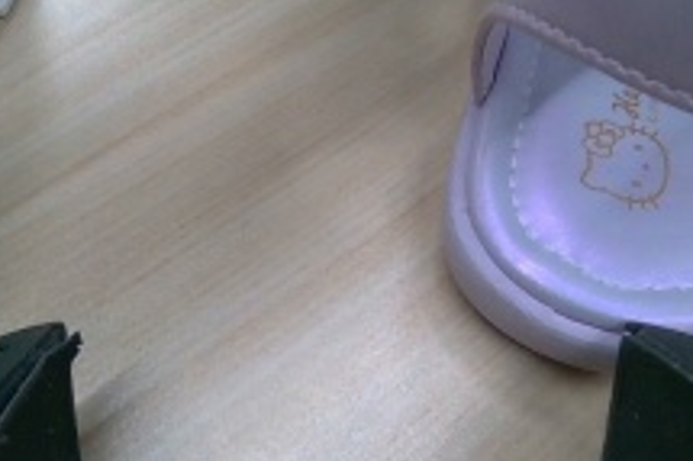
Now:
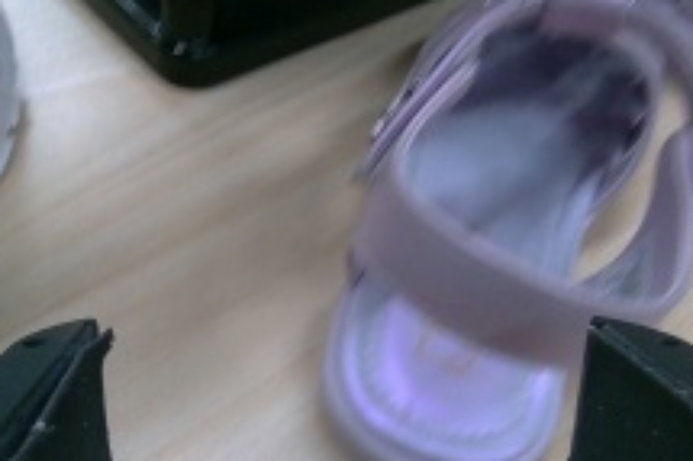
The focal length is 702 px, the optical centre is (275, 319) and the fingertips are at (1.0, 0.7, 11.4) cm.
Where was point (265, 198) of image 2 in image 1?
[347, 17]
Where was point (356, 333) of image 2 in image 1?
[492, 163]
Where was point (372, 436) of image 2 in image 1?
[526, 299]
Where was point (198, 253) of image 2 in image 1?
[263, 89]
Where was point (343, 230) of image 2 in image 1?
[454, 48]
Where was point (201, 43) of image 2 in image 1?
out of view
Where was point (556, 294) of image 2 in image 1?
out of view
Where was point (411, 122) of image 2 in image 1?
out of view
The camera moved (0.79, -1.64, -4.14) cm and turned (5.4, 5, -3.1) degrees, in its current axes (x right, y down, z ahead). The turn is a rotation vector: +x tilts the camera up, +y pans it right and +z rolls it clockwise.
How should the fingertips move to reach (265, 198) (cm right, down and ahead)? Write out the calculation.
Match in image 1: (347, 17)
Lens distortion: small
Corrected for the turn = (347, 17) rotated by (-5.4, -5, 3.1) degrees = (298, 97)
Disparity in y = 97 - 198 = -101 px
Pixels from centre = 97 - 319 = -222 px
Depth = (focal length * move down - pixels from centre * move ahead) / disparity = (702 * (-1.64) - (-222) * (-4.14)) / (-101) = (-1151.28 - 919.08) / (-101) = -2070.36 / (-101) = 20.5 cm
Right of the camera = (x - centre x) * depth / focal length = (265 - 275) * 20.5 / 702 = -0.3 cm
Down from the camera = (y - centre y) * depth / focal length = (198 - 319) * 20.5 / 702 = -3.5 cm
Offset = (right, down, depth) - fingertips = (-0.3, -3.5, 20.5) - (1.0, 0.7, 11.4) = (-1.3, -4.2, 9.1) cm
Between the fingers? no
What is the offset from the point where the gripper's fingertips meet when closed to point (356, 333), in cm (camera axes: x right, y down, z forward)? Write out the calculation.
Match in image 1: (492, 163)
Lens distortion: small
Corrected for the turn = (492, 163) rotated by (-5.4, -5, 3.1) degrees = (430, 244)
Disparity in y = 244 - 333 = -89 px
Pixels from centre = 244 - 319 = -75 px
Depth = (focal length * move down - pixels from centre * move ahead) / disparity = (702 * (-1.64) - (-75) * (-4.14)) / (-89) = (-1151.28 - 310.5) / (-89) = -1461.78 / (-89) = 16.4 cm
Right of the camera = (x - centre x) * depth / focal length = (356 - 275) * 16.4 / 702 = 1.9 cm
Down from the camera = (y - centre y) * depth / focal length = (333 - 319) * 16.4 / 702 = 0.3 cm
Offset = (right, down, depth) - fingertips = (1.9, 0.3, 16.4) - (1.0, 0.7, 11.4) = (0.9, -0.4, 5.0) cm
Between the fingers? no
